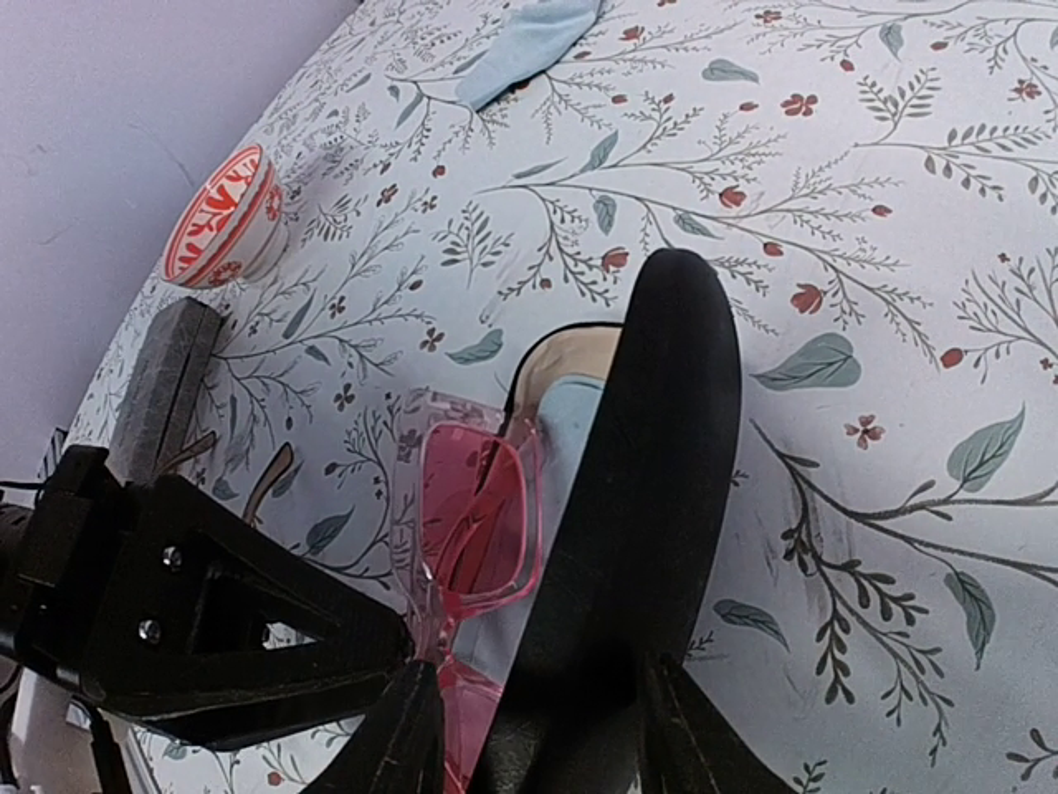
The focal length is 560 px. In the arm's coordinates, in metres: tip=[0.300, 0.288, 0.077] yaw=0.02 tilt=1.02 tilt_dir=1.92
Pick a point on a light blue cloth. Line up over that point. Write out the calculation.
Light blue cloth: at (541, 32)
Spot straight below the gripper: (538, 682)
Error right in the image ≈ -0.016 m
Error up in the image ≈ 0.347 m
Image right, in the arm's axes = (cos(yaw), sin(yaw)) = (cos(0.02), sin(0.02)) = (1.000, 0.020)
Image up, in the arm's axes = (-sin(yaw), cos(yaw)) = (-0.020, 1.000)
Move = error right · image right + error up · image up = -0.016 · (1.000, 0.020) + 0.347 · (-0.020, 1.000) = (-0.023, 0.347) m
New position = tip + move = (0.300, 0.288) + (-0.023, 0.347) = (0.277, 0.635) m
Length of the move = √((-0.023)² + 0.347²) = 0.348 m
Already lined up (within 0.02 m)? 0.348 ≥ 0.02, so no
